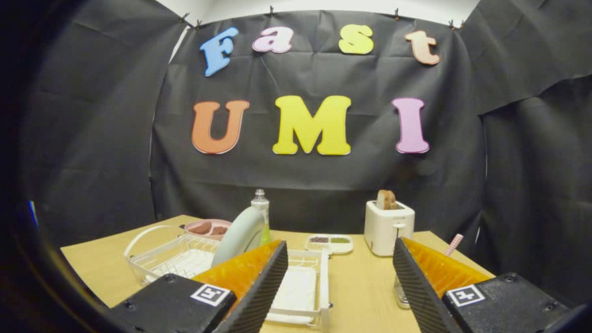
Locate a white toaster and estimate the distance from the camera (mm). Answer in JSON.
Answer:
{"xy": [388, 226], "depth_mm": 546}

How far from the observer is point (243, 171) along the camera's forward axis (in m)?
0.976

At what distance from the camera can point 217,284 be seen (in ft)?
0.283

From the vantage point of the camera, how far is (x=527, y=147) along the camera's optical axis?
0.449 meters

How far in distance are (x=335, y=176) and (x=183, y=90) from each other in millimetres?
1021

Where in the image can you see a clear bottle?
(260,206)

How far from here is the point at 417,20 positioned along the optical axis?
853mm

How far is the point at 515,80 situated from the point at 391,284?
0.999m

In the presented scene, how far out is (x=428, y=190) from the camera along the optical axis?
2.782 ft

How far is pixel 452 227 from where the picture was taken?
788 millimetres

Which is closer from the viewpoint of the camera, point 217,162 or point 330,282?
point 330,282

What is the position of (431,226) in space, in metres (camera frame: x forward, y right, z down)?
(0.833, 0.620, 0.338)

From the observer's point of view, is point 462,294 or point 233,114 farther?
point 233,114

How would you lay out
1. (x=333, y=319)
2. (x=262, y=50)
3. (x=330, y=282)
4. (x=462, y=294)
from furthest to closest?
(x=262, y=50)
(x=330, y=282)
(x=333, y=319)
(x=462, y=294)

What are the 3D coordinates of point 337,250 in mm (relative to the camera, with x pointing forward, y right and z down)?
(603, 116, 297)

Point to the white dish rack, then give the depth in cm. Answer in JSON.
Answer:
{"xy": [305, 293], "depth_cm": 36.8}

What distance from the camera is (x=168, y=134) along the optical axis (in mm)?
1034

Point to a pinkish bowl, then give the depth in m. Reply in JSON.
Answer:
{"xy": [208, 226], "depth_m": 0.786}

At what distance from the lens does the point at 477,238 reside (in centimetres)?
74.5

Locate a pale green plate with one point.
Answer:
(238, 236)

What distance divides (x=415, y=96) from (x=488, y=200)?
2.302ft

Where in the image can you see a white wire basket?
[162,253]

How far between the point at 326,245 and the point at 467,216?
2.368 ft
